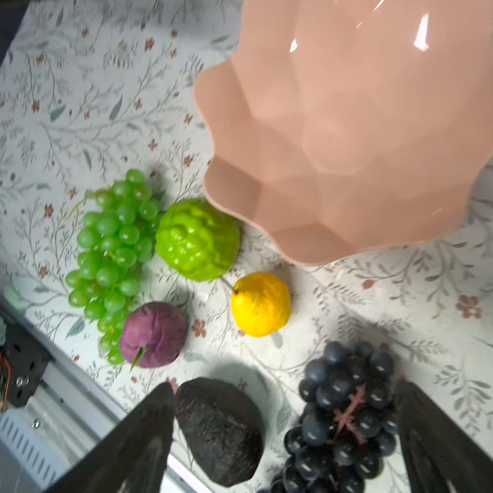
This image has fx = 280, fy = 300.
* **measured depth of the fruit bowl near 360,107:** 26.5 centimetres
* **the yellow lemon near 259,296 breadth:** 5.1 centimetres
